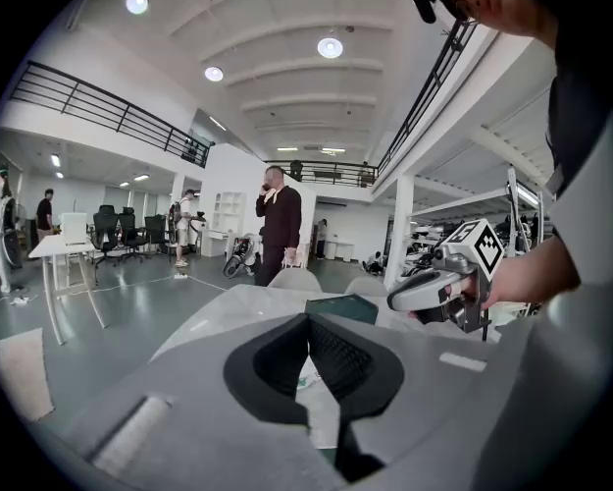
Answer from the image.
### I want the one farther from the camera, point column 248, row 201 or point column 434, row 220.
point column 248, row 201

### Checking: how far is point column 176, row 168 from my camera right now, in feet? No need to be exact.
11

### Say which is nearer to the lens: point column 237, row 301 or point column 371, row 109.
point column 237, row 301

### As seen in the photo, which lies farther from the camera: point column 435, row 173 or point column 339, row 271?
point column 339, row 271

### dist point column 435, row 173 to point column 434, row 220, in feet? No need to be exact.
4

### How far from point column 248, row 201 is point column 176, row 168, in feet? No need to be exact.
9

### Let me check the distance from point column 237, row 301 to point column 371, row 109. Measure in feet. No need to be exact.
24

